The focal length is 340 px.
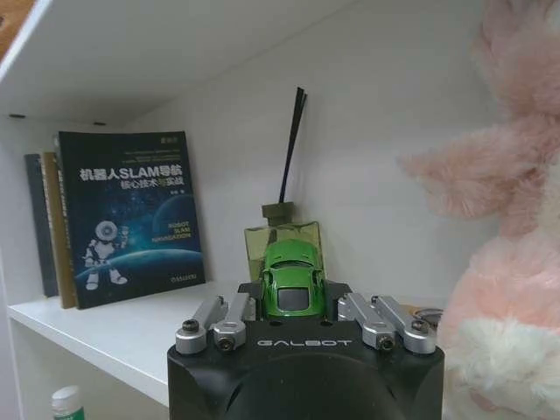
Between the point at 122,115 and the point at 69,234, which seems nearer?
the point at 69,234

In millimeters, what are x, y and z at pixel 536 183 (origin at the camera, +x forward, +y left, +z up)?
(201, -154, 17)

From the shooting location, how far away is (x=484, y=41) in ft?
0.824

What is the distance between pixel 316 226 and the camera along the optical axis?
42.1cm

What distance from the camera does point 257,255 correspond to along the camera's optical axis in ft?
1.483

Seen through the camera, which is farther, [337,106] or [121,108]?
[121,108]

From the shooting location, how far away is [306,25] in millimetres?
400

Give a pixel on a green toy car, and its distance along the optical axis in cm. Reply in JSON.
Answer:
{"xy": [294, 278], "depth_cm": 20.9}

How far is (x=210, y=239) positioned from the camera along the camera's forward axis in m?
0.569

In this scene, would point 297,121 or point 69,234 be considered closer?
point 297,121

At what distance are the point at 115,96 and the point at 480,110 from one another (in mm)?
525

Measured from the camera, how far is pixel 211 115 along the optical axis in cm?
53.9

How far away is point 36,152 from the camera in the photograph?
0.622 m

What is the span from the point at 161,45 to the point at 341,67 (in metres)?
0.217

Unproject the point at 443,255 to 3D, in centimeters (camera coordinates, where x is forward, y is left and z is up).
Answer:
(33.7, -16.4, -4.2)

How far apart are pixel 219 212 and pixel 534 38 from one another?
0.435 meters

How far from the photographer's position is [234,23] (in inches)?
14.86

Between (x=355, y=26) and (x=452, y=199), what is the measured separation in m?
0.244
